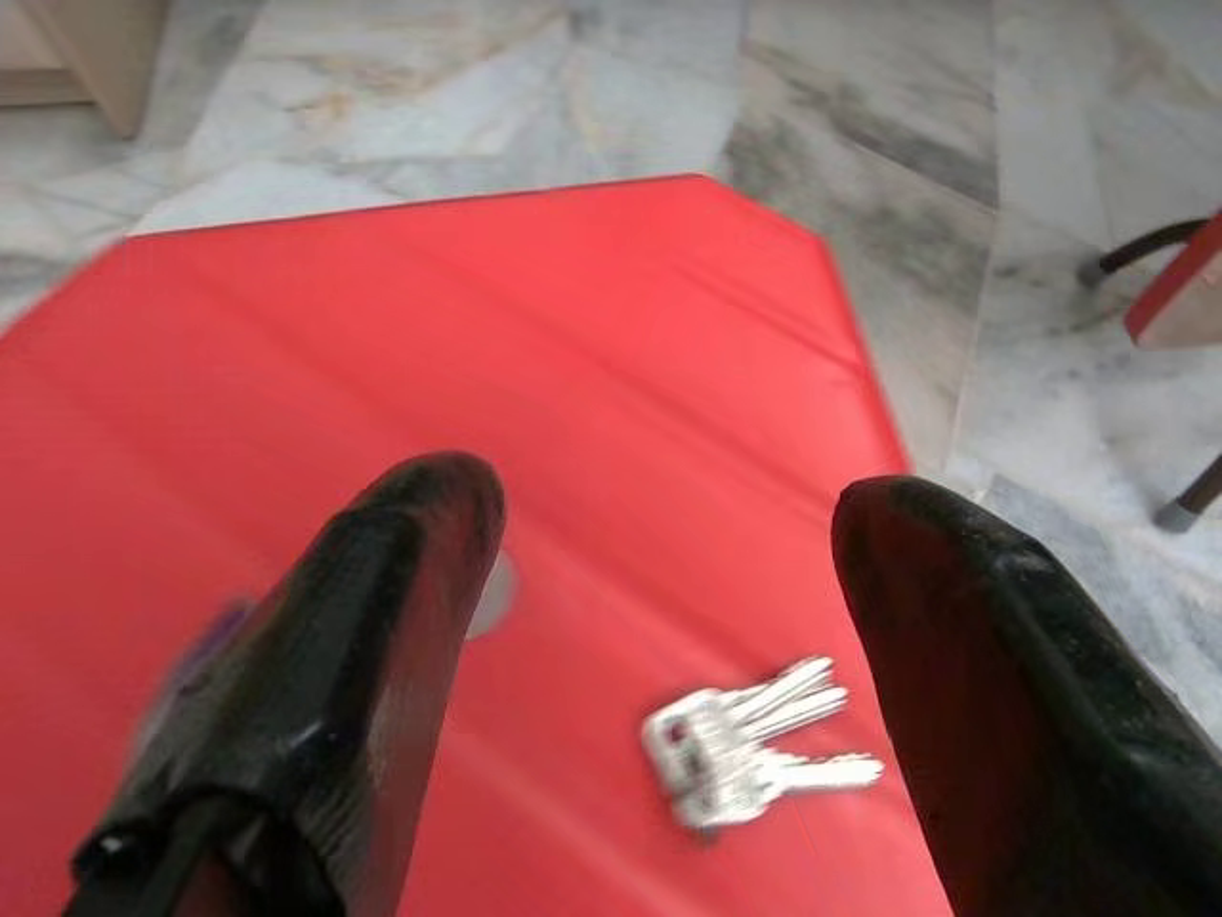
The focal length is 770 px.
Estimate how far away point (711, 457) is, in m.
0.228
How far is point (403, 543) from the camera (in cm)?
6.8
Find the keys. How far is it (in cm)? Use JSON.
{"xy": [747, 744], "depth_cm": 18.9}
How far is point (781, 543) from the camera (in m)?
0.216
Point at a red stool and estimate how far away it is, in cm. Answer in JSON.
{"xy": [573, 383], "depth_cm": 23.7}
